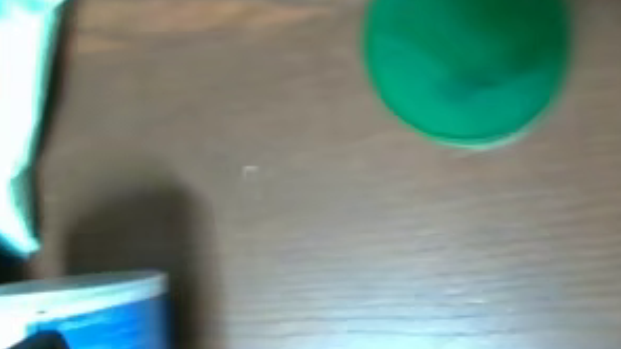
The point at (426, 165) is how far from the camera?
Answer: approximately 29.2 centimeters
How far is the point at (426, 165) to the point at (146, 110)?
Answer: approximately 13.6 centimeters
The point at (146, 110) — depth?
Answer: approximately 33.5 centimeters
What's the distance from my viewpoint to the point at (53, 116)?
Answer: approximately 35.0 centimeters
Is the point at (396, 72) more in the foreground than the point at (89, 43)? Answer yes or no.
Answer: yes
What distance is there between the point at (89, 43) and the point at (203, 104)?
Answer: approximately 6.7 centimeters
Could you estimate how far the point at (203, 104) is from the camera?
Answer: approximately 32.5 centimeters
